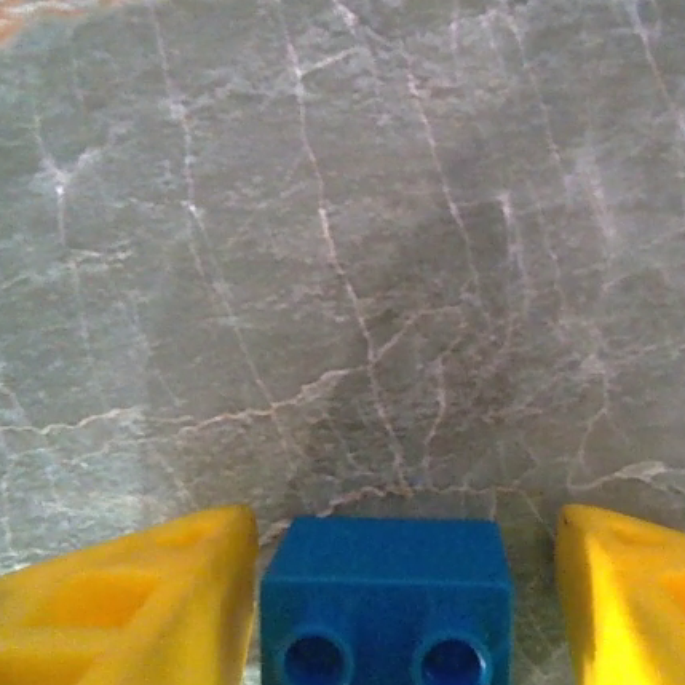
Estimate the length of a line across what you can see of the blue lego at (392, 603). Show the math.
Real size ≈ 3.1 cm
Edge pixels: (261, 603), (511, 603)
Apparent size = 511 - 261 = 250 px
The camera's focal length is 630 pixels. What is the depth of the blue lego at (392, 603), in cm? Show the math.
Depth = focal length · real size / apparent size = 630 · 3.1 / 250 = 7.8 cm
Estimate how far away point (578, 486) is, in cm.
9.4
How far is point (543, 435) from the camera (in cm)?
9.3
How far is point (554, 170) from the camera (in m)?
0.09
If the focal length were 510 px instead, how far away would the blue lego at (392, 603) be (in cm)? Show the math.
Depth = focal length · real size / apparent size = 510 · 3.1 / 250 = 6.3 cm
